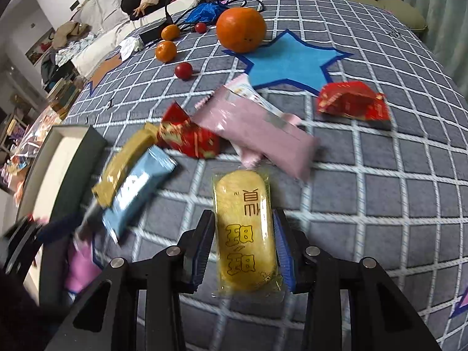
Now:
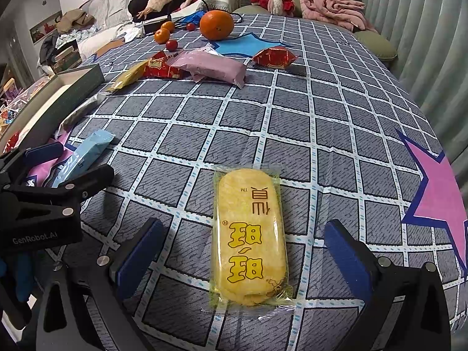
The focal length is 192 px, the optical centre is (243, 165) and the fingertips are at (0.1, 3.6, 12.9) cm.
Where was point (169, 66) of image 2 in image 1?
[195, 130]
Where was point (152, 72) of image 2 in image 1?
[170, 146]
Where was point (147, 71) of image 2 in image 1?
[160, 142]
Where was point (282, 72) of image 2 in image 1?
[363, 126]
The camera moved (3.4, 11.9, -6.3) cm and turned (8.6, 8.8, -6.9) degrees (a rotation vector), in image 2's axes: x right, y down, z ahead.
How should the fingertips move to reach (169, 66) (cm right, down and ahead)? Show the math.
Same point in image 1: (195, 130)
Lens distortion: too large to triangulate
Depth ≈ 20.1 cm
Right of the camera ≈ -9.1 cm
Down from the camera ≈ -12.2 cm
From the fingertips = (right, down, depth) - fingertips = (-9.1, -12.2, 20.1) - (0.1, 3.6, 12.9) = (-9.2, -15.8, 7.2) cm
Would closing now pinch that exact spot? no
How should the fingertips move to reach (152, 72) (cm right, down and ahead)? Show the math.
Same point in image 1: (170, 146)
Lens distortion: too large to triangulate
Depth ≈ 21.2 cm
Right of the camera ≈ -12.0 cm
Down from the camera ≈ -12.3 cm
From the fingertips = (right, down, depth) - fingertips = (-12.0, -12.3, 21.2) - (0.1, 3.6, 12.9) = (-12.1, -15.9, 8.3) cm
Would closing now pinch that exact spot? no
